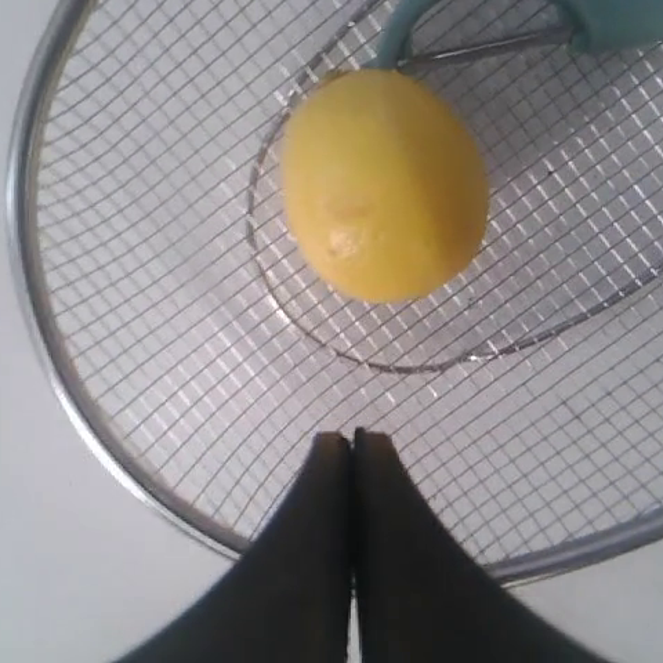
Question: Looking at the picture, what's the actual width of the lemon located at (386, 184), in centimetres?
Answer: 5.3 centimetres

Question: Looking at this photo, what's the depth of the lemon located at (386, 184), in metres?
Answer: 0.163 metres

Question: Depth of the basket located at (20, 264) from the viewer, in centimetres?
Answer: 16.2 centimetres

